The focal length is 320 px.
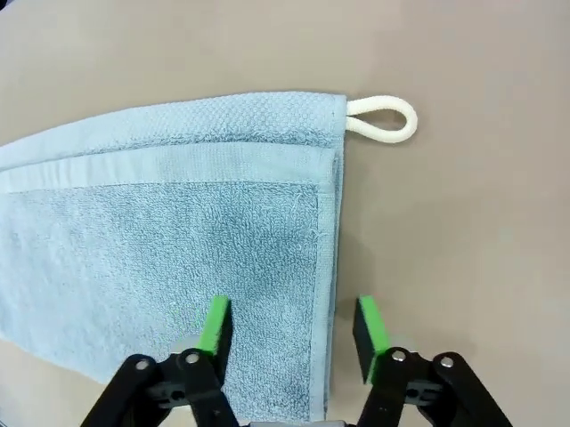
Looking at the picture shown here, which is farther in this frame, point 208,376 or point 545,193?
point 545,193

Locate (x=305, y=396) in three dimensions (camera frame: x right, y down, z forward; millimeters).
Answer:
(10, 97, 158)

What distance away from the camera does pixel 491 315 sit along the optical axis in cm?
14.3

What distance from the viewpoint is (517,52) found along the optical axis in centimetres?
11.1

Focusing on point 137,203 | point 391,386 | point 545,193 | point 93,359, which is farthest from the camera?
point 93,359

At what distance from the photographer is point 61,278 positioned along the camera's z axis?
0.19 m

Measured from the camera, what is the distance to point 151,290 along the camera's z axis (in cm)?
17.3

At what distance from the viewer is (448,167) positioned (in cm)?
13.2

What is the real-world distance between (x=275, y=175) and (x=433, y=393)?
0.355 feet

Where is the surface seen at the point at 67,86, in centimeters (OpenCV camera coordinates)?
(-14.0, -8.4, 15.9)

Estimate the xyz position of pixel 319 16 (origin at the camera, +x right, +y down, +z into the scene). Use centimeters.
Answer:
(1.5, -9.3, 12.7)

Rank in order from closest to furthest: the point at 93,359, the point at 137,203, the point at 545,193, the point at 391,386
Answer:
the point at 391,386 → the point at 545,193 → the point at 137,203 → the point at 93,359

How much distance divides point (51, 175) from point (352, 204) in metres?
0.19

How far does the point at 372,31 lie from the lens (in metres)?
0.12

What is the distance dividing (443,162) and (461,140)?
0.01 metres

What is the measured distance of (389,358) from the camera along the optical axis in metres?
0.10

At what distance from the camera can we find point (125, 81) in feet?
0.50

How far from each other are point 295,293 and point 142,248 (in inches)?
3.45

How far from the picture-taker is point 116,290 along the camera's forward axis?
0.18 m

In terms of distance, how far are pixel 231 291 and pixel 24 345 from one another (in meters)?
0.23

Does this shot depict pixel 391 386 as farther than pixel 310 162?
No

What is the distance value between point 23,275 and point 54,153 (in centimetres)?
11.3

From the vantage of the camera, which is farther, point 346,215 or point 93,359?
point 93,359
